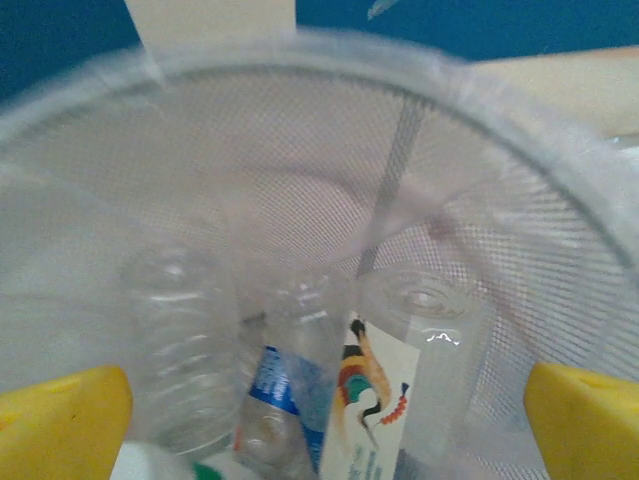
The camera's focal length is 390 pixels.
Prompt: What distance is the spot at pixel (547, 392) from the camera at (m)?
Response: 0.086

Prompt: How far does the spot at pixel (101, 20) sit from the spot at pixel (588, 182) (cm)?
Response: 32.8

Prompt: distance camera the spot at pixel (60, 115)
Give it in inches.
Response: 5.5

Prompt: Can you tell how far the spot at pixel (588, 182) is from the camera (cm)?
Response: 13.4

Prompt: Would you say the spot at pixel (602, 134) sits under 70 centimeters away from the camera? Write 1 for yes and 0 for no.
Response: 1

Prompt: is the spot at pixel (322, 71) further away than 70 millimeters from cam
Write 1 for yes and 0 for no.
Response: 1

